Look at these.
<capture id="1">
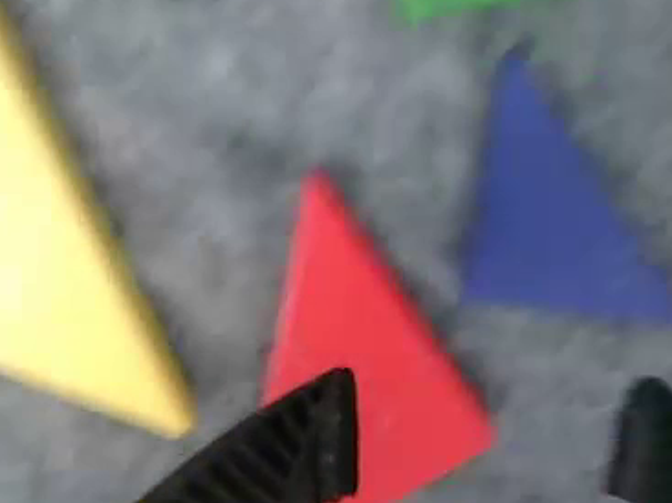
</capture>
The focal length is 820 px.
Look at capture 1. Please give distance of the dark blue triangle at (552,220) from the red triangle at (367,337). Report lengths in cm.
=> 4
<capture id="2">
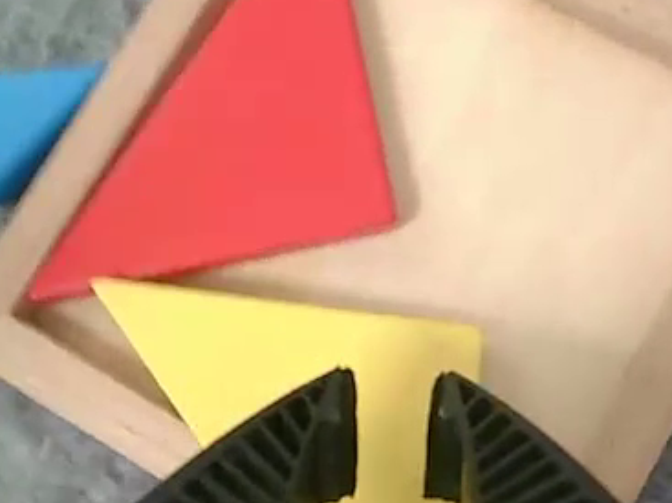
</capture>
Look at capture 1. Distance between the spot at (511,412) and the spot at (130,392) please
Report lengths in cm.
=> 8
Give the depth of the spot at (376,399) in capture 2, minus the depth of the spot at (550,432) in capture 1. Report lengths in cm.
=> -4
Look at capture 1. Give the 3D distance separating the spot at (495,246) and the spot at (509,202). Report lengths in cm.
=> 1
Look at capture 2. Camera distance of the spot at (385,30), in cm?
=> 16
